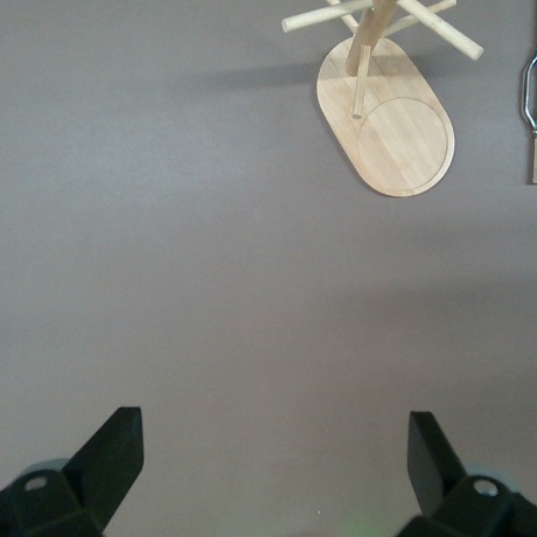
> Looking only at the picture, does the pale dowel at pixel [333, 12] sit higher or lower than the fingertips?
Higher
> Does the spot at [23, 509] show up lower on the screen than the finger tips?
Yes
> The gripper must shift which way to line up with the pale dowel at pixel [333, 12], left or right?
Right
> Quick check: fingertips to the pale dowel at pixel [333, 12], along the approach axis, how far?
20.8 centimeters
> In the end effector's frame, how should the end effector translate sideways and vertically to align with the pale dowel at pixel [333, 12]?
Right by 3.2 centimeters, up by 24.2 centimeters
